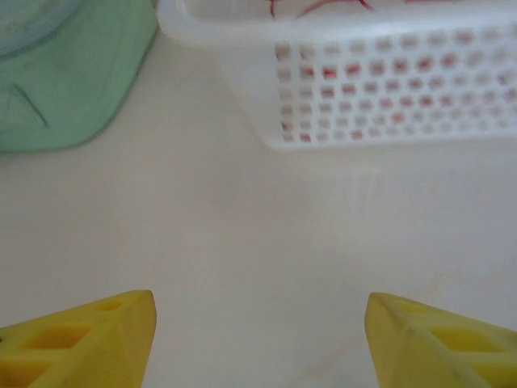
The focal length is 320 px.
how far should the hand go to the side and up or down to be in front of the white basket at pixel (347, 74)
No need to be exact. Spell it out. Four centimetres right / six centimetres up
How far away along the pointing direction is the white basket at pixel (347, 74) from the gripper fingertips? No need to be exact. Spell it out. Eight centimetres
